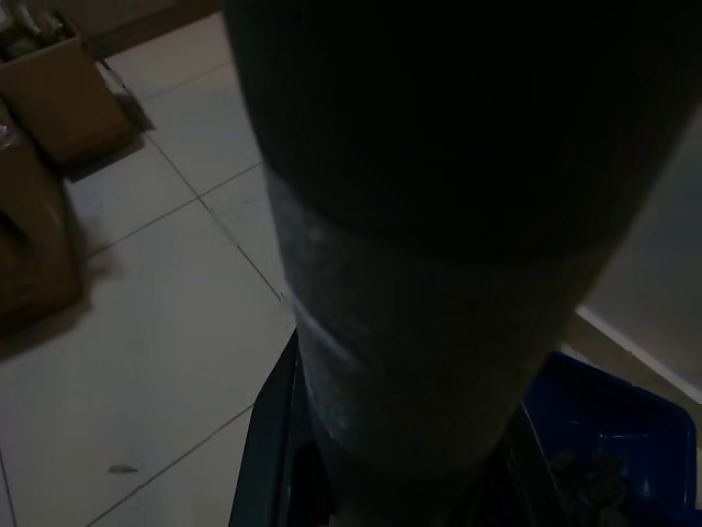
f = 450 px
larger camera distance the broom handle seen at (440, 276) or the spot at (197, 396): the spot at (197, 396)
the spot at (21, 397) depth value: 0.812 m
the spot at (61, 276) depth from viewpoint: 0.888 m
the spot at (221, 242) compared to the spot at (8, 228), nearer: the spot at (8, 228)
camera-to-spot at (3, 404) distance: 0.808 m
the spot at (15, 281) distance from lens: 0.817 m
